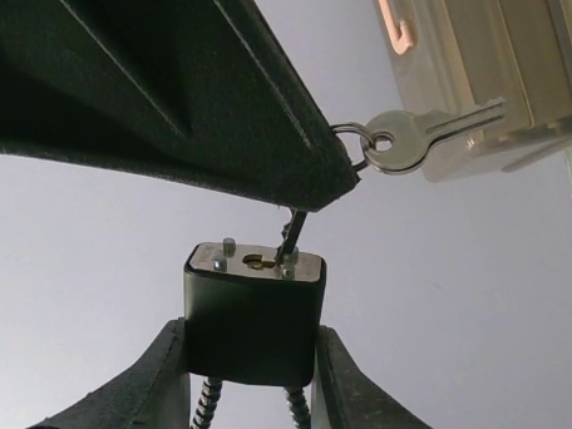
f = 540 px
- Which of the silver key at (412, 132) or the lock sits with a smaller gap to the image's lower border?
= the lock
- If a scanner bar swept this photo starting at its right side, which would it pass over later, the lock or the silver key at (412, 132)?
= the lock
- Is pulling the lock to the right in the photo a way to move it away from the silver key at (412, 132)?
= no
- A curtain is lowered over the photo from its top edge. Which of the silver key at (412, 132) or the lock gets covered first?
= the silver key
